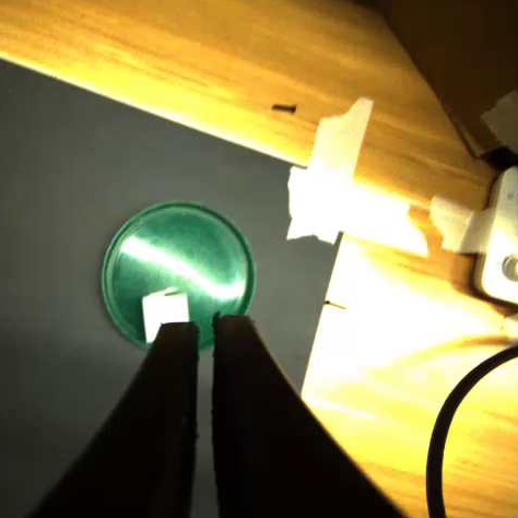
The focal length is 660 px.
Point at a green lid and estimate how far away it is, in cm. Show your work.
Location: (181, 247)
Edges: (102, 273), (255, 276)
Span in the image = sqrt((255 - 102)^2 + (276 - 273)^2) = 153 px
Real span ≈ 7.5 cm
Depth = focal length * real span / span in the image = 660 * 7.5 / 153 = 32.4 cm
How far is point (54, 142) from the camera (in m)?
0.325
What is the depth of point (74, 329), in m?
0.321
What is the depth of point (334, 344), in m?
0.342
